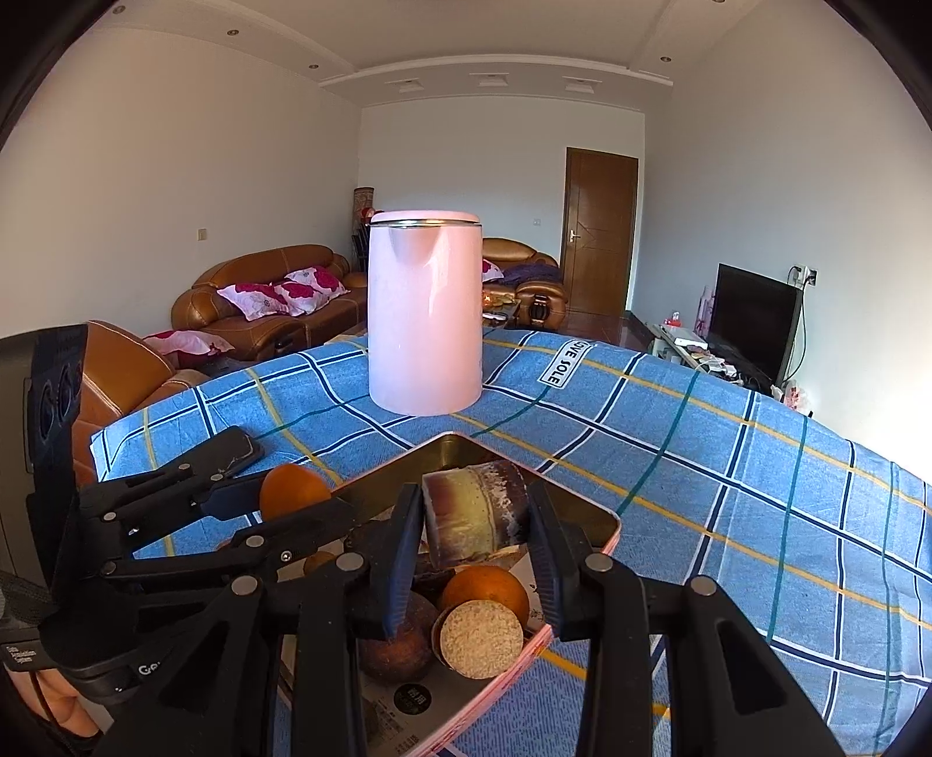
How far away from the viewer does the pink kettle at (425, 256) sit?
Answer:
about 31.7 cm
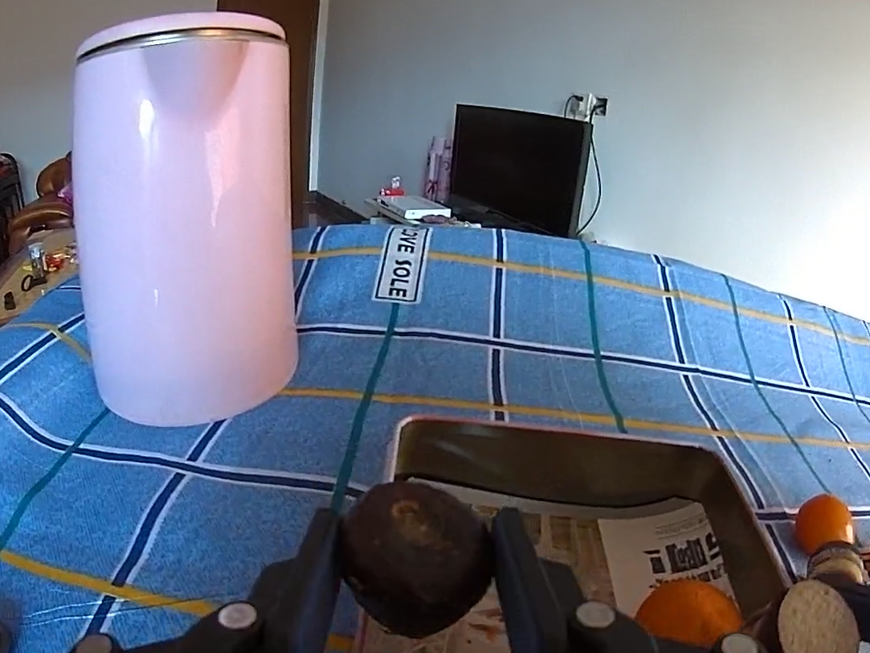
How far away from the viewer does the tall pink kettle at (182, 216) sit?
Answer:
about 20.3 cm
